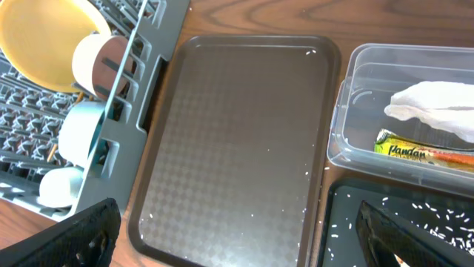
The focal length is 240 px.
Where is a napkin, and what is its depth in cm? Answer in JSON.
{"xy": [437, 100], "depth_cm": 29.6}
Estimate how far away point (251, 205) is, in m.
0.368
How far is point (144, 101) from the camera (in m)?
0.444
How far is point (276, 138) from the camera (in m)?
0.383
